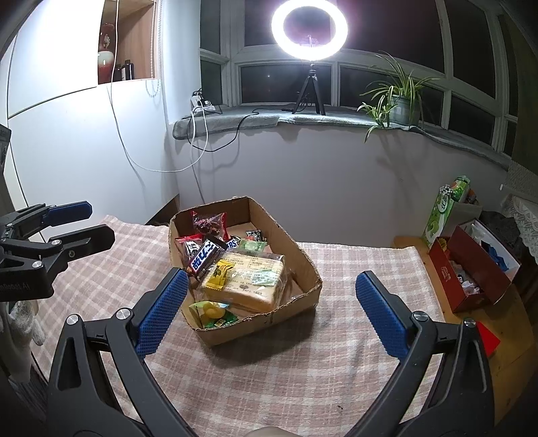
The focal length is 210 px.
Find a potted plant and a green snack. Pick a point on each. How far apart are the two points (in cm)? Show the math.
Potted plant: at (402, 97), depth ≈ 48.3 cm
Green snack: at (247, 244), depth ≈ 33.9 cm
Gap in the image plane ≈ 61.6 cm
Depth gap = 48.3 − 33.9 = 14.4 cm
Total distance = √(gap in the image plane² + depth gap²) = √(61.6² + 14.4²) = 63.3 cm
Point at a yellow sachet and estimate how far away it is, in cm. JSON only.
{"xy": [217, 279], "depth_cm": 26.2}
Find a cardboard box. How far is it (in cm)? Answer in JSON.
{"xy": [245, 214], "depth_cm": 43.7}
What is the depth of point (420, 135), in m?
0.546
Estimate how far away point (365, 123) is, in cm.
58.4
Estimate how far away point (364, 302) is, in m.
0.094
